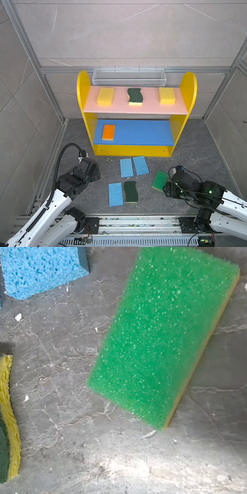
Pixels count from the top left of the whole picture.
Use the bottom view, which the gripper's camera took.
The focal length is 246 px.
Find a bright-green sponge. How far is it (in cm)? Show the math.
Location: (163, 327)
Edge pixels: (116, 311), (204, 350)
Apparent size = √((204 - 116)² + (350 - 311)²) = 96 px
Actual size ≈ 6.8 cm
Depth = focal length × actual size / apparent size = 246 × 6.8 / 96 = 17.4 cm
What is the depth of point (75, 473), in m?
0.220
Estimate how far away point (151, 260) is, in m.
0.169
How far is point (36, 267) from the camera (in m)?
0.205
